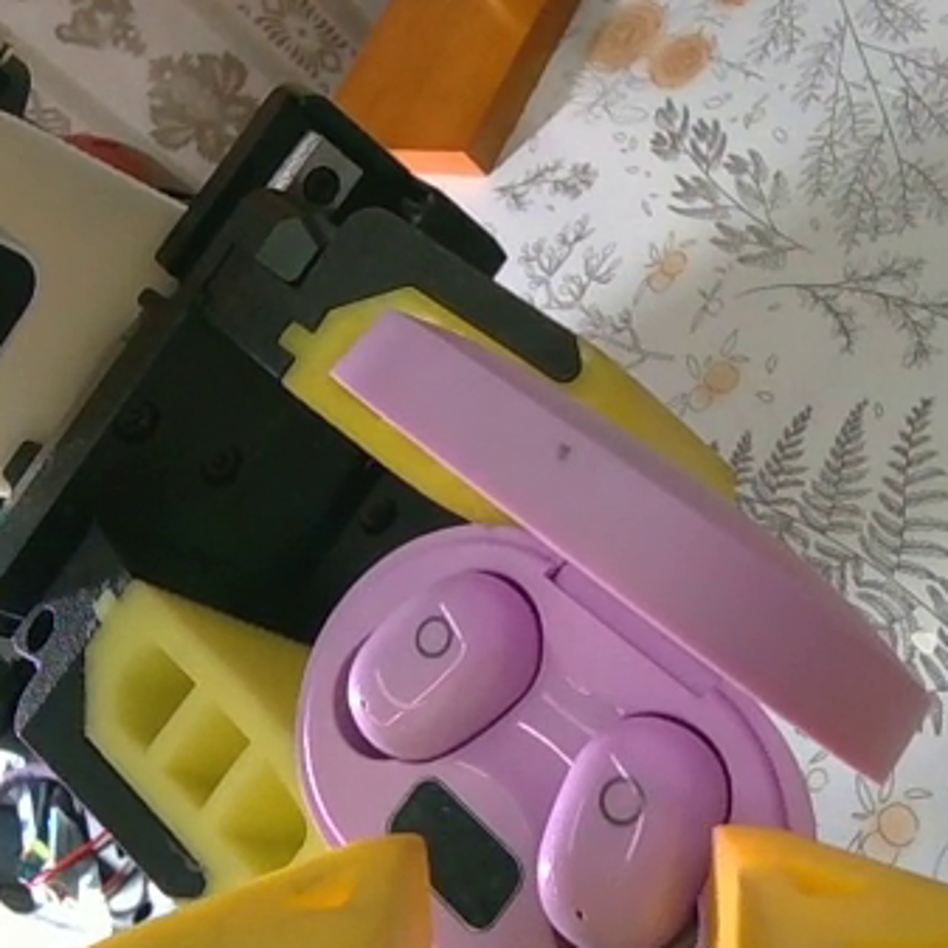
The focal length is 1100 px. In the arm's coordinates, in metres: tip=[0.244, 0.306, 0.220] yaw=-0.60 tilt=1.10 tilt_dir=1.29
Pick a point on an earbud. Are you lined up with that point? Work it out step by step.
Earbud: pixel (448, 662)
Going straight down, the gripper lands at: (596, 892)
Gap right in the picture ~ -0.012 m
Gap up in the picture ~ 0.022 m
Picture right, in the arm's axes = (cos(yaw), sin(yaw)) = (cos(-0.60), sin(-0.60)) = (0.825, -0.565)
Picture up, in the arm's axes = (-sin(yaw), cos(yaw)) = (0.565, 0.825)
Move = gap right * picture right + gap up * picture up = -0.012 * (0.825, -0.565) + 0.022 * (0.565, 0.825) = (0.003, 0.025) m
Goal = tip + move = (0.244, 0.306) + (0.003, 0.025) = (0.247, 0.331) m
Distance to move = sqrt(0.003**2 + 0.025**2) = 0.025 m
Lined up (within 0.02 m)? 0.025 >= 0.02, so no
